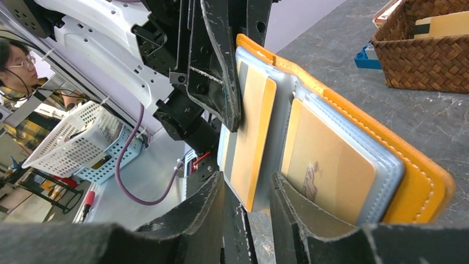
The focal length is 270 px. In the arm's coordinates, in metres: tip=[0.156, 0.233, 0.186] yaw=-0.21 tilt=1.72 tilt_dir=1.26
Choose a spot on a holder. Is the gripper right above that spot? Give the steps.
Holder: at (414, 182)
Where the gripper would land: (256, 185)
Offset right in the picture ≈ 0.071 m
Offset up in the picture ≈ -0.048 m
Picture right, in the arm's axes = (cos(yaw), sin(yaw)) = (cos(-0.21), sin(-0.21)) = (0.978, -0.208)
Picture up, in the arm's axes = (-sin(yaw), cos(yaw)) = (0.208, 0.978)
Move = offset right · picture right + offset up · picture up = 0.071 · (0.978, -0.208) + (-0.048) · (0.208, 0.978) = (0.059, -0.062) m
Target = tip + move = (0.156, 0.233) + (0.059, -0.062) = (0.215, 0.171) m
Length of the move = √(0.059² + (-0.062)²) = 0.086 m
Lined up (within 0.02 m)? 0.086 ≥ 0.02, so no
